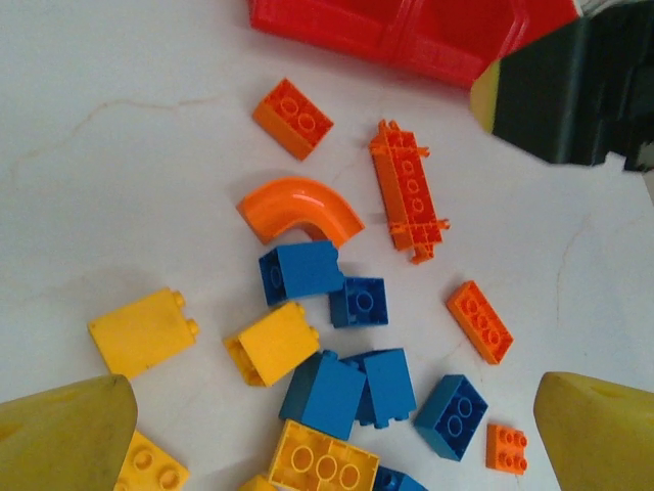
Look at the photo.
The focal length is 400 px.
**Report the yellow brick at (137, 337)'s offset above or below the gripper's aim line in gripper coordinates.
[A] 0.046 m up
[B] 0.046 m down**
B

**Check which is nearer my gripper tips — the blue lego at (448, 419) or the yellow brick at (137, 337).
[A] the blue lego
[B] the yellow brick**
B

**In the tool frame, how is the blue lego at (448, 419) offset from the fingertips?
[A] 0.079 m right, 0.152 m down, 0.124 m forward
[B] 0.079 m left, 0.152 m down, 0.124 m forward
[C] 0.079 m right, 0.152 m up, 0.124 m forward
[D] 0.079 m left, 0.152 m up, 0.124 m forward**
A

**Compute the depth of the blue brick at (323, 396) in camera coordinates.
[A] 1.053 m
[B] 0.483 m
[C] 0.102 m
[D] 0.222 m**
D

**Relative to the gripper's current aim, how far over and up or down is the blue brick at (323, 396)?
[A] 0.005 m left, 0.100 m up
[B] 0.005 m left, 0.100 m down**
B

